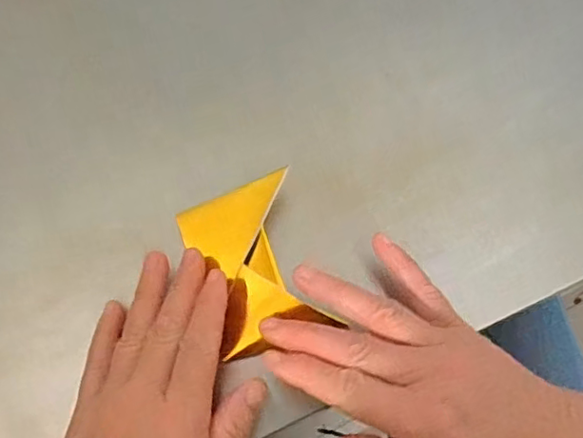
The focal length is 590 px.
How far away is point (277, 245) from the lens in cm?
36.4

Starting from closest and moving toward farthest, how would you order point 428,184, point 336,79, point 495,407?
point 495,407
point 428,184
point 336,79

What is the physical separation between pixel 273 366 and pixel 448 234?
142 mm

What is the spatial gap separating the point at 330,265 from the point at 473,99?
15.6 centimetres

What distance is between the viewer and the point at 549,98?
398 millimetres

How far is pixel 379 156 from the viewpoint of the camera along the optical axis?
390 mm

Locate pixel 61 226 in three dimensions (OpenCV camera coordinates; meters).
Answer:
(-0.149, 0.005, 0.381)

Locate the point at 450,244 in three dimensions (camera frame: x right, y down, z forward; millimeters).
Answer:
(99, 16, 364)

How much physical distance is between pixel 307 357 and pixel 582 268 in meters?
0.182

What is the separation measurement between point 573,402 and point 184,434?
0.642 feet

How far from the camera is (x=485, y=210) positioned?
370 millimetres

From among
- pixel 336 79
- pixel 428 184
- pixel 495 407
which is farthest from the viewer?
pixel 336 79

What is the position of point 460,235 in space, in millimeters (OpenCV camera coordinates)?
(106, 10, 365)

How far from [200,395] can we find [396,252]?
0.425ft

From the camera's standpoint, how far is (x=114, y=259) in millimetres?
366

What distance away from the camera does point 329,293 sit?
0.312 metres

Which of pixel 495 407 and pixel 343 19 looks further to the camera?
pixel 343 19

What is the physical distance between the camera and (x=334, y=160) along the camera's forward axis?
1.283 ft

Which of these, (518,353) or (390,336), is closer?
(390,336)

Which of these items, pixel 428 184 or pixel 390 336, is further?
pixel 428 184

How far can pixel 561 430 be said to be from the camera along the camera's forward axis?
0.285m

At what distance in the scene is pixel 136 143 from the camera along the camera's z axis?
1.343 feet
